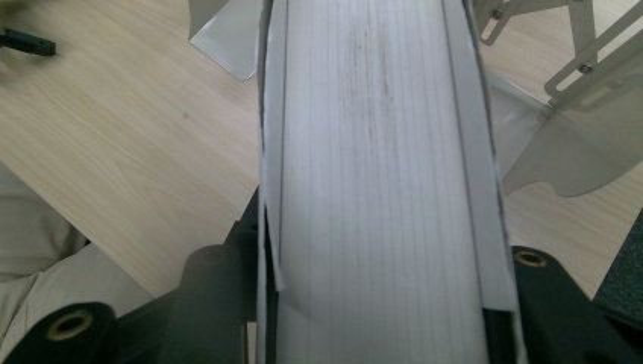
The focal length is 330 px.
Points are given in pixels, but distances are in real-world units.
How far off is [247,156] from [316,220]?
259 millimetres

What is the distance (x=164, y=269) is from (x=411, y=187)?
292 mm

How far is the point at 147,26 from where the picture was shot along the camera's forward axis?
1.199 ft

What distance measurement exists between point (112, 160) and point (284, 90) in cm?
32.2

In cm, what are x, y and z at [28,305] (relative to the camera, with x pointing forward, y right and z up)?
(38.4, -34.3, -14.5)

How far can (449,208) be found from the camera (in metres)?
0.072

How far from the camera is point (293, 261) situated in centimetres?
7.1

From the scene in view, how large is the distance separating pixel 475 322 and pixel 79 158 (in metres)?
0.390

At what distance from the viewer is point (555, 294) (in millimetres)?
62

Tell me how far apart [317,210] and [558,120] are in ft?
1.017

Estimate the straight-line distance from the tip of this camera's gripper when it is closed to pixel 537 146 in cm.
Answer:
24.7

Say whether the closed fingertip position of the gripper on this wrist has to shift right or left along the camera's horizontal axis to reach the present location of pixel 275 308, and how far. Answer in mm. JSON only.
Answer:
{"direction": "left", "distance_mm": 18}

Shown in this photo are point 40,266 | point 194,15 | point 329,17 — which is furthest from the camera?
point 40,266

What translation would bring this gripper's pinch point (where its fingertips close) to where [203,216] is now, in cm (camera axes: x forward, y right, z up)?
(19.7, -11.9, -2.6)

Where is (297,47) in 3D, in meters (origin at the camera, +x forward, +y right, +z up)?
(0.082, -0.006, 0.033)

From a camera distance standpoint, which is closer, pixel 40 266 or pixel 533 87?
pixel 533 87

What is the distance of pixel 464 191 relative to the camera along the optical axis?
0.073 metres

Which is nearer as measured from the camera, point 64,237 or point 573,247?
point 573,247

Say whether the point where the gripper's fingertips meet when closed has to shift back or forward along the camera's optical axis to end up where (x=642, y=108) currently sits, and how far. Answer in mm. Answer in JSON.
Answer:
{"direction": "forward", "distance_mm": 87}

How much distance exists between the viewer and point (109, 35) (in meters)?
0.367

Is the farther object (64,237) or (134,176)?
(64,237)

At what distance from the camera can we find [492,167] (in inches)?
2.77

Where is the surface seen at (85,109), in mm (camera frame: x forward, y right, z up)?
(347, -250, 76)

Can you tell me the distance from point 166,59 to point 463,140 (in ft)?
1.191

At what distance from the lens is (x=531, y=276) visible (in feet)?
0.219

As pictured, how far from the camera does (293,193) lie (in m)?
0.074

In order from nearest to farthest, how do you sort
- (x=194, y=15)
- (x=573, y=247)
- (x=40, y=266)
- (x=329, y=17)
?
(x=329, y=17) < (x=573, y=247) < (x=194, y=15) < (x=40, y=266)
